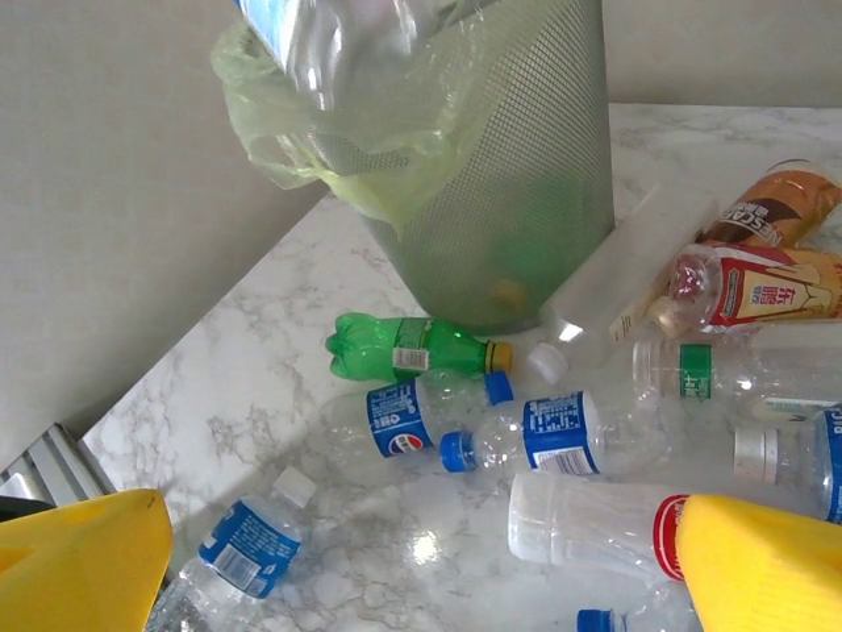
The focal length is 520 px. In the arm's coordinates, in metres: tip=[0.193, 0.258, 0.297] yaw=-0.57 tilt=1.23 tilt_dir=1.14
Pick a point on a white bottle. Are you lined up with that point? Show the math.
White bottle: pixel (592, 520)
Where the gripper would land if lowered straight down: below the picture
Offset right in the picture: about 0.016 m
Offset up in the picture: about 0.085 m
Picture right, in the arm's axes = (cos(yaw), sin(yaw)) = (cos(-0.57), sin(-0.57)) = (0.842, -0.540)
Picture up, in the arm's axes = (-sin(yaw), cos(yaw)) = (0.540, 0.842)
Move = offset right * picture right + offset up * picture up = 0.016 * (0.842, -0.540) + 0.085 * (0.540, 0.842) = (0.059, 0.063) m
Target = tip + move = (0.193, 0.258) + (0.059, 0.063) = (0.252, 0.321) m
Length of the move = sqrt(0.059^2 + 0.063^2) = 0.086 m
Lined up (within 0.02 m)? 0.086 >= 0.02, so no
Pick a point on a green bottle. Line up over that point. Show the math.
Green bottle: pixel (415, 349)
Where the gripper would land if lowered straight down: below the picture
Offset right in the picture: about -0.094 m
Offset up in the picture: about 0.245 m
Picture right, in the arm's axes = (cos(yaw), sin(yaw)) = (cos(-0.57), sin(-0.57)) = (0.842, -0.540)
Picture up, in the arm's axes = (-sin(yaw), cos(yaw)) = (0.540, 0.842)
Move = offset right * picture right + offset up * picture up = -0.094 * (0.842, -0.540) + 0.245 * (0.540, 0.842) = (0.053, 0.257) m
Target = tip + move = (0.193, 0.258) + (0.053, 0.257) = (0.246, 0.515) m
Length of the move = sqrt(0.053^2 + 0.257^2) = 0.262 m
Lined up before the move (within 0.02 m)? 0.262 >= 0.02, so no
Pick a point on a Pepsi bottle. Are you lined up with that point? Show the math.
Pepsi bottle: pixel (408, 421)
Where the gripper would land if lowered straight down: below the picture
Offset right in the picture: about -0.102 m
Offset up in the picture: about 0.182 m
Picture right, in the arm's axes = (cos(yaw), sin(yaw)) = (cos(-0.57), sin(-0.57)) = (0.842, -0.540)
Picture up, in the arm's axes = (-sin(yaw), cos(yaw)) = (0.540, 0.842)
Move = offset right * picture right + offset up * picture up = -0.102 * (0.842, -0.540) + 0.182 * (0.540, 0.842) = (0.012, 0.208) m
Target = tip + move = (0.193, 0.258) + (0.012, 0.208) = (0.205, 0.466) m
Length of the move = sqrt(0.012^2 + 0.208^2) = 0.208 m
Lined up (within 0.02 m)? 0.208 >= 0.02, so no
